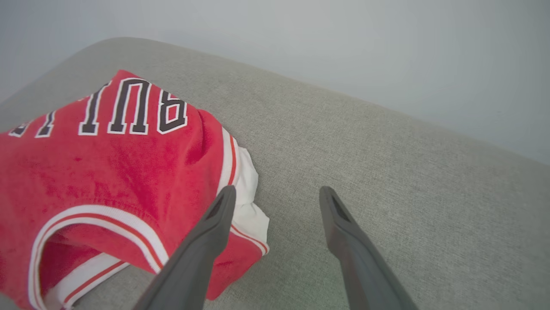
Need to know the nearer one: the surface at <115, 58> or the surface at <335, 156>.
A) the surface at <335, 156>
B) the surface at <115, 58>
A
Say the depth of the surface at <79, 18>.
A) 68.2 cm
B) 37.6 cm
A
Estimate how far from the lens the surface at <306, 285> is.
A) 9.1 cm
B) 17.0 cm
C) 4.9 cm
B
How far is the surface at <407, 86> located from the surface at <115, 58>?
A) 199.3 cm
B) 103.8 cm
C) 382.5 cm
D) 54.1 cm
D
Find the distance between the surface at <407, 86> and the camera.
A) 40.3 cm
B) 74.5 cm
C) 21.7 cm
A
